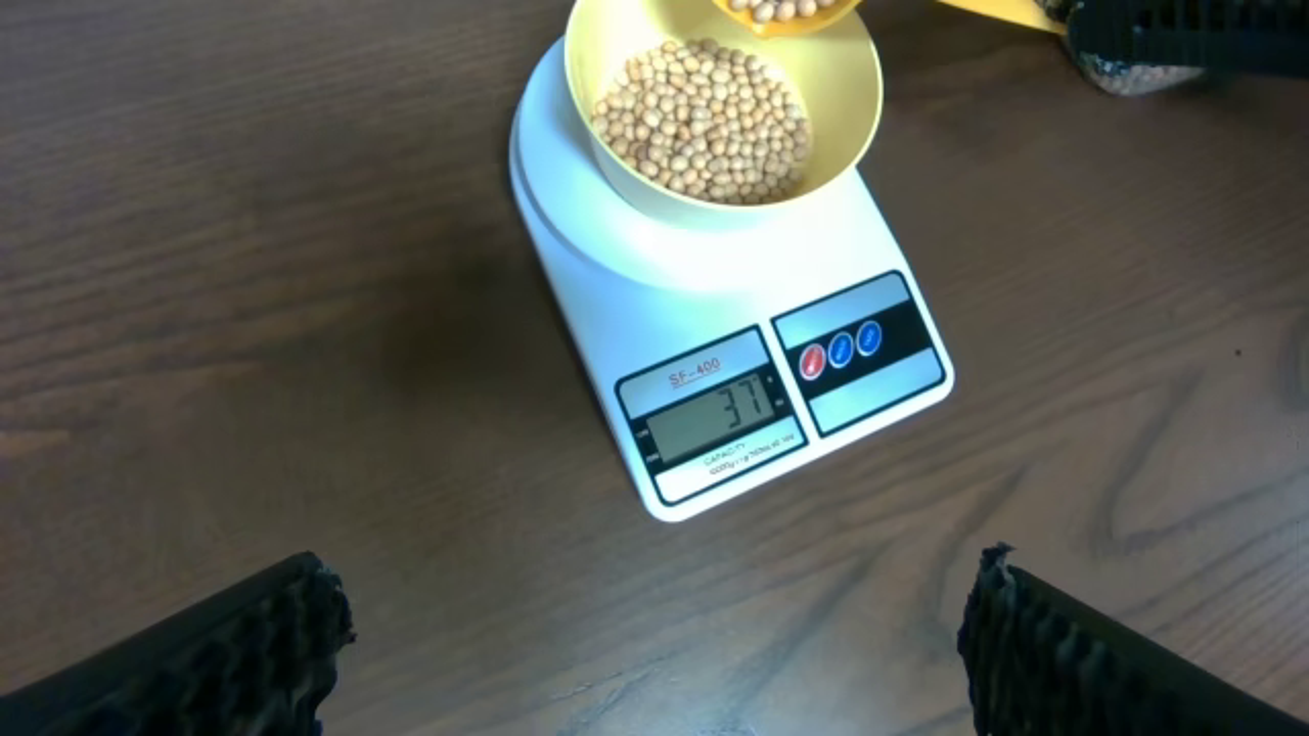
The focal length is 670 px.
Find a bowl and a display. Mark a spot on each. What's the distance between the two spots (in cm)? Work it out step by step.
Bowl: pixel (829, 64), depth ≈ 27.1 cm
Display: pixel (729, 407), depth ≈ 27.7 cm
Gap in the image plane ≈ 14.7 cm
Depth gap = 27.7 - 27.1 = 0.6 cm
Straight-line distance = √(gap in the image plane² + depth gap²) = √(14.7² + 0.6²) = 14.7 cm
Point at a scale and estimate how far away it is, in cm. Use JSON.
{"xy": [757, 336], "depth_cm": 28.2}
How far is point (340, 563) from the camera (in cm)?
25.9
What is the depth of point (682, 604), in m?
0.272
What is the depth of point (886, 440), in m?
0.301
